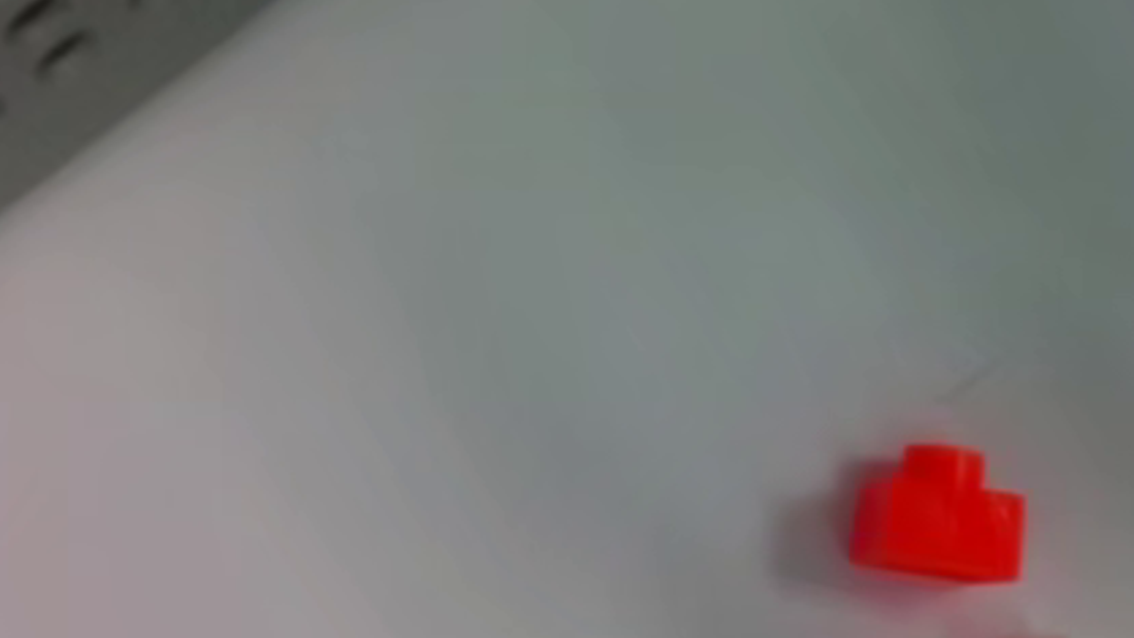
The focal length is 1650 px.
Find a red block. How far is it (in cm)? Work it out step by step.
Pixel: (940, 519)
Endpoints: (852, 502), (1024, 523)
Apparent size = sqrt((1024 - 852)**2 + (523 - 502)**2) = 173 px
Actual size ~ 2.0 cm
Distance = focal length * actual size / apparent size = 1650 * 2.0 / 173 = 19.1 cm
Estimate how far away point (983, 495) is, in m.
0.18
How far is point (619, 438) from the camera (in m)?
0.19
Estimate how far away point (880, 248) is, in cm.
19.8
